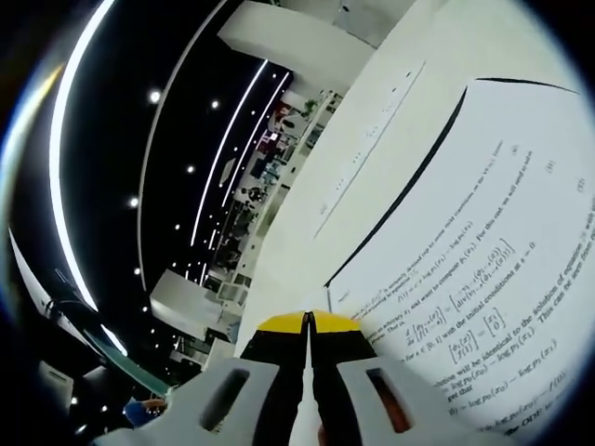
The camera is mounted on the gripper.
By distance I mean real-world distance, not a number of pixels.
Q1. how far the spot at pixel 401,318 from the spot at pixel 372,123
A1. ~24.6 cm

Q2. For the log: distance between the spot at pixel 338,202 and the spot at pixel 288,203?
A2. ~43.6 cm

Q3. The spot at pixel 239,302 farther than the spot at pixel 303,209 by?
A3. ~262.5 cm

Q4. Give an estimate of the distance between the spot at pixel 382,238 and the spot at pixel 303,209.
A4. ~28.2 cm

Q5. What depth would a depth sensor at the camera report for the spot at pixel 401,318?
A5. ~6.9 cm

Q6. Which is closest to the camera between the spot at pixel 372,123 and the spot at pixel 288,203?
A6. the spot at pixel 372,123

